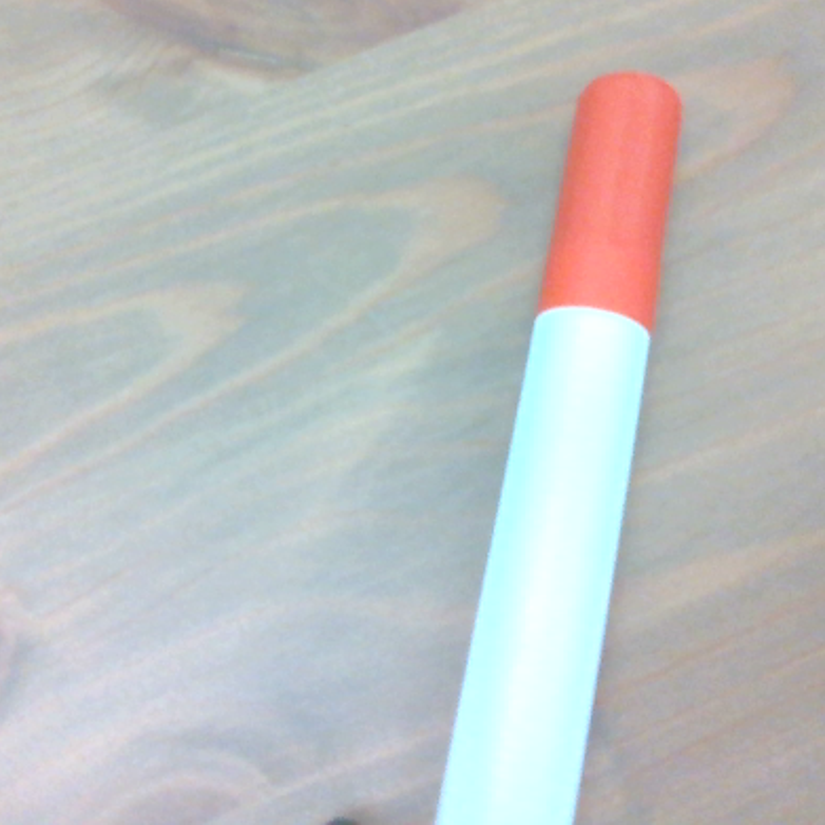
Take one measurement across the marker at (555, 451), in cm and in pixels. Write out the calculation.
Physical size ≈ 1.4 cm
Edges: (511, 443), (629, 465)
Apparent size = √((629 − 511)² + (465 − 443)²) = 120 px
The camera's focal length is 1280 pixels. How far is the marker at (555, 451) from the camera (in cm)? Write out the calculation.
Distance = focal length × physical size / apparent size = 1280 × 1.4 / 120 = 14.9 cm
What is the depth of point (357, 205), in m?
0.18
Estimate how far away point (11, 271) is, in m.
0.18
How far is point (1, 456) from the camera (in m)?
0.17
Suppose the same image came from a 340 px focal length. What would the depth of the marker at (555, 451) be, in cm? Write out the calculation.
Distance = focal length × physical size / apparent size = 340 × 1.4 / 120 = 4.0 cm
